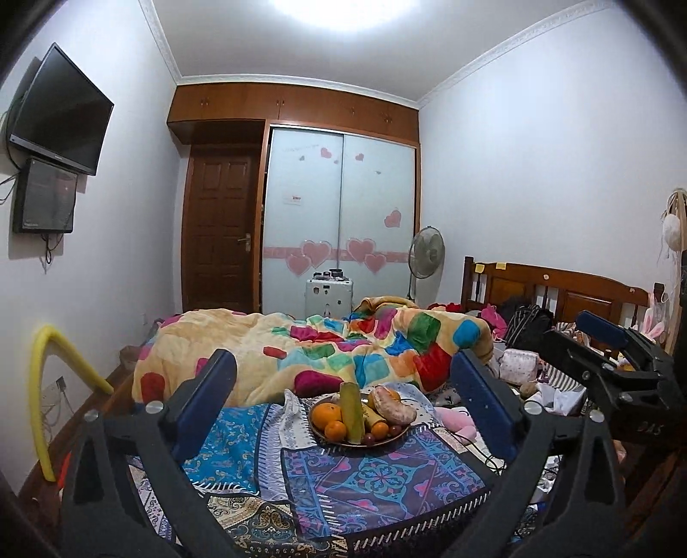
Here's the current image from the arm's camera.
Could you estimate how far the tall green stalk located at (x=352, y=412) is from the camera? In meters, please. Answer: It's roughly 0.40 meters from the lens.
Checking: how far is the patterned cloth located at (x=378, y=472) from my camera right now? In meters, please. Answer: It's roughly 0.32 meters from the lens.
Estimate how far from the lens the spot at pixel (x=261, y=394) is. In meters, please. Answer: 0.64 meters or so.
